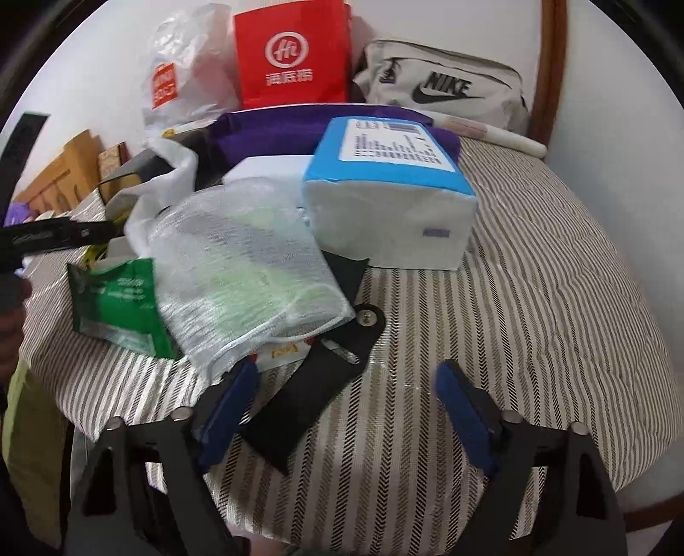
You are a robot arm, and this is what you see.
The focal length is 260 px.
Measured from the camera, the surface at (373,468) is 89 millimeters away.
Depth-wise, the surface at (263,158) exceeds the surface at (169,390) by 106 millimeters.
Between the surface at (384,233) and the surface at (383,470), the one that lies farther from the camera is the surface at (384,233).
